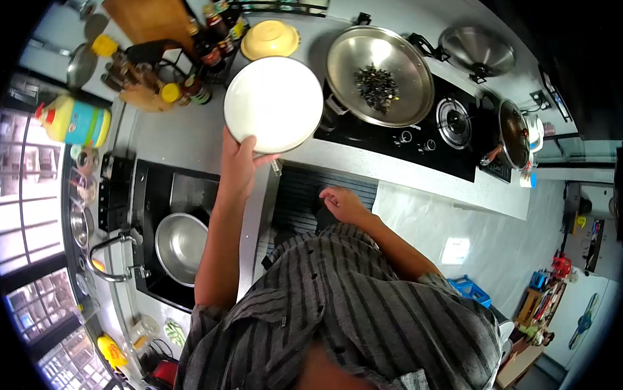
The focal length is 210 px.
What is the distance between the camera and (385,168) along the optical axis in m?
0.68

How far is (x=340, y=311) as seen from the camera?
23.6cm

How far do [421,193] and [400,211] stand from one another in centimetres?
22.8

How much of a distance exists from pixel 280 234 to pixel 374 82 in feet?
3.66

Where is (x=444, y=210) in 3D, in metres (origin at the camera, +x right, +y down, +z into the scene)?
(1.159, 0.132, 1.552)

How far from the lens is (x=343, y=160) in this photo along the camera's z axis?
665 mm

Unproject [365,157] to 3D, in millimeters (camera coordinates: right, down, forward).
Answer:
(177, -124, 670)

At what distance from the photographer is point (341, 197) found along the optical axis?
514 mm

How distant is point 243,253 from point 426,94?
2.603ft

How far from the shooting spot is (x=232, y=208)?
0.33 m

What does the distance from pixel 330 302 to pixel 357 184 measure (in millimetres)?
1270

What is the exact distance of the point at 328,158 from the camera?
666mm

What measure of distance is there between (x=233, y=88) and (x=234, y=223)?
24.1cm

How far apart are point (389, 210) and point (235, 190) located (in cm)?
139.6

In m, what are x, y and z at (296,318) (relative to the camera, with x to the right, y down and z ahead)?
(-0.021, 0.172, 0.254)

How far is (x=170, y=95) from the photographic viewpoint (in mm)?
509

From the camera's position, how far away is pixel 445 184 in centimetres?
72.4

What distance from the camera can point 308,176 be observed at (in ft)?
4.80
